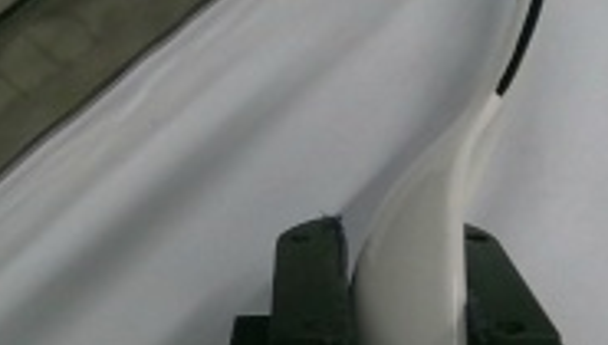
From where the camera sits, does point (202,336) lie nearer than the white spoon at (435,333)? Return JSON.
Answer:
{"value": false}
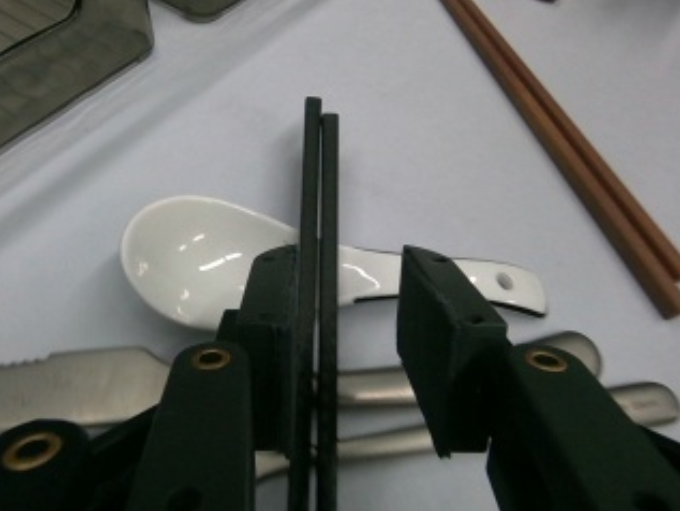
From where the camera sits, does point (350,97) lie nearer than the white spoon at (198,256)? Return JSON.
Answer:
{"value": false}
